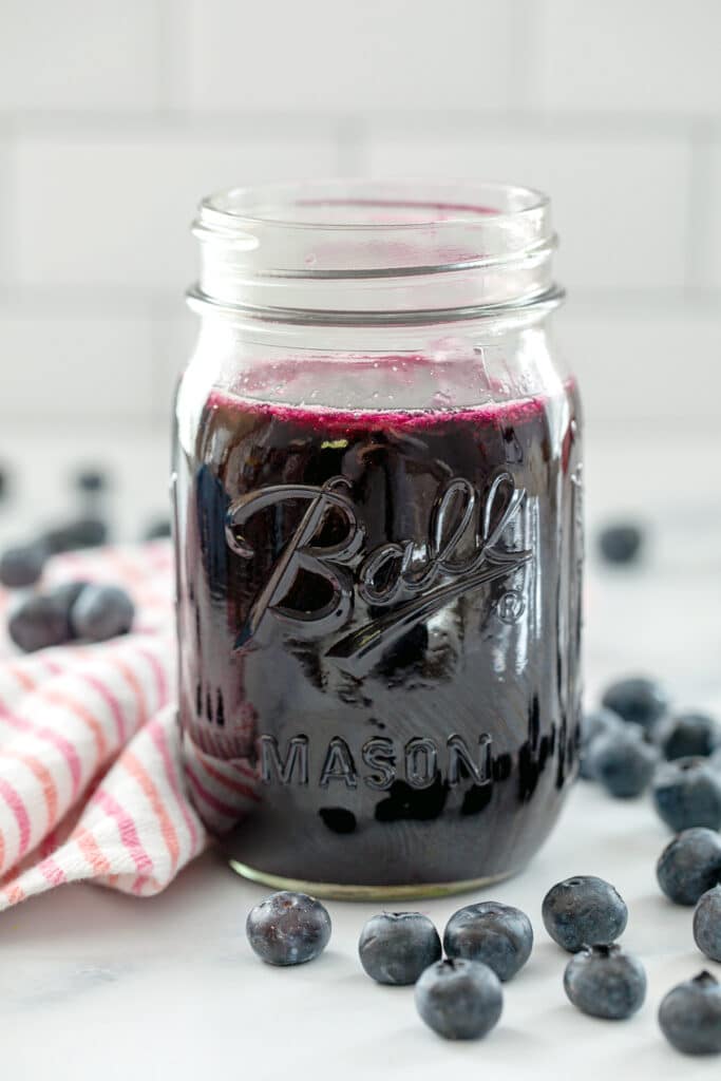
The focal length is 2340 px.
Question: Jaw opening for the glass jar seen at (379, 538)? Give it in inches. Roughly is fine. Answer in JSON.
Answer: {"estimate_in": 3}

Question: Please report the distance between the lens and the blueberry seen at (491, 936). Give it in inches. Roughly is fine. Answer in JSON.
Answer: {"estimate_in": 17}

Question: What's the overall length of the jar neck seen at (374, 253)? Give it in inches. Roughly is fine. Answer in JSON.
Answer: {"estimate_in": 3}

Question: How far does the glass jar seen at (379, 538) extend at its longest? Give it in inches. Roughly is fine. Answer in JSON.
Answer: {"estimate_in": 5}

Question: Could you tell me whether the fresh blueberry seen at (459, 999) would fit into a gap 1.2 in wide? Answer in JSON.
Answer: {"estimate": true}

